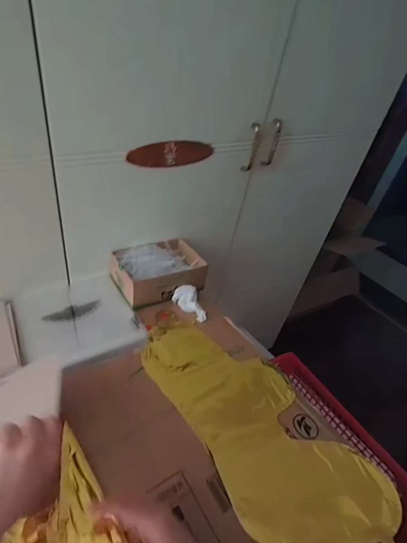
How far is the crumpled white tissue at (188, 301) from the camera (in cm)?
63.4
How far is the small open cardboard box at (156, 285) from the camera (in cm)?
67.3
